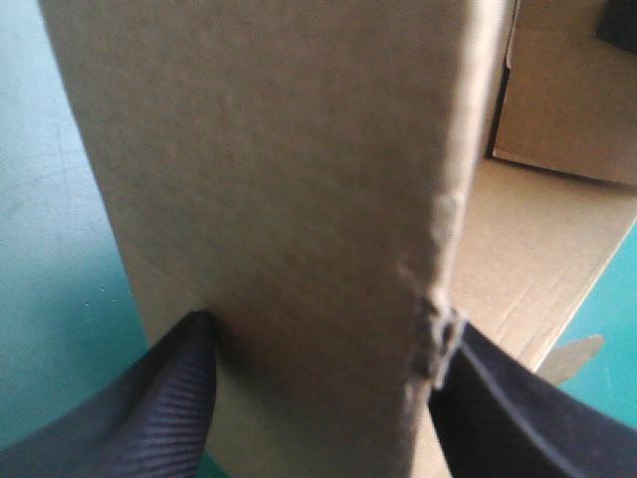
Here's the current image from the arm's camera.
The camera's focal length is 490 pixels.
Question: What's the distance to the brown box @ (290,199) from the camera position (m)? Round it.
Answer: 0.09 m.

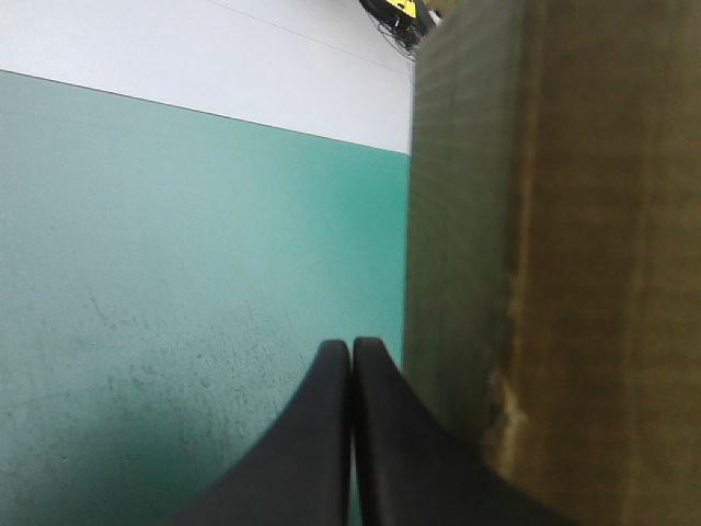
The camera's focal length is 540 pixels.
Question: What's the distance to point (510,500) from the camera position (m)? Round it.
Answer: 0.06 m.

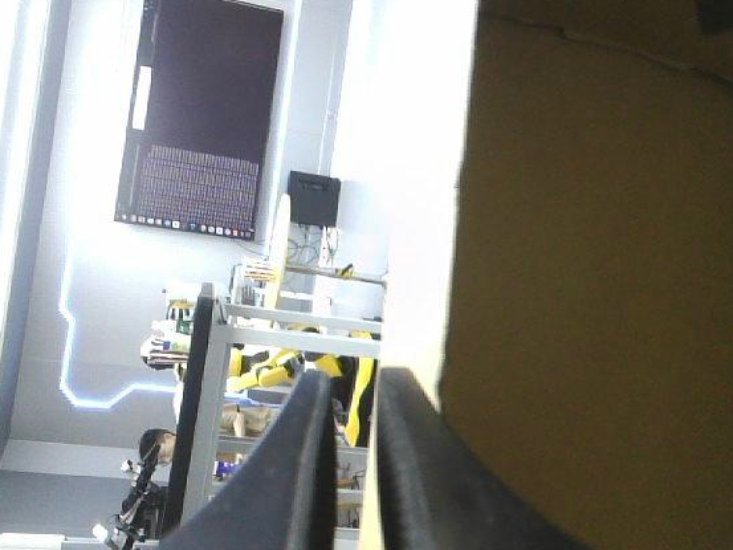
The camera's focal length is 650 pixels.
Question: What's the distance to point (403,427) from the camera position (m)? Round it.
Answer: 0.09 m.

